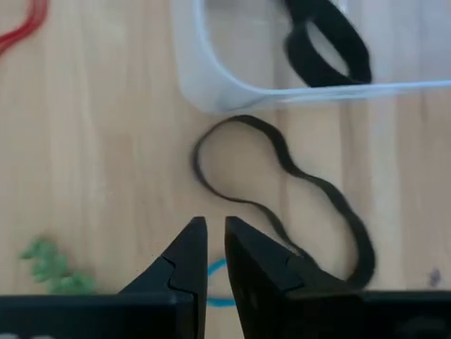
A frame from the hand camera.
(1) How much should the claw move across and up or down to aim at the small green plant (inches)? Reply in plain English.
Solution: 3 inches to the left and 2 inches down, then it's aligned.
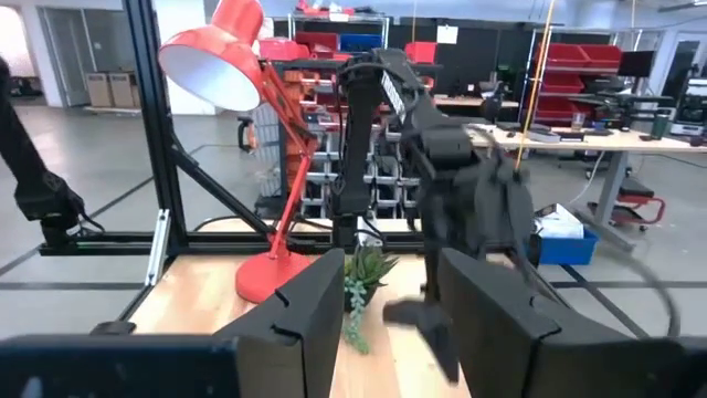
(2) How much should the claw move across and up or down to aim at the lamp at (210, 62) (inches)? Reply in plain English.
Solution: 7 inches to the left and 2 inches up, then it's aligned.
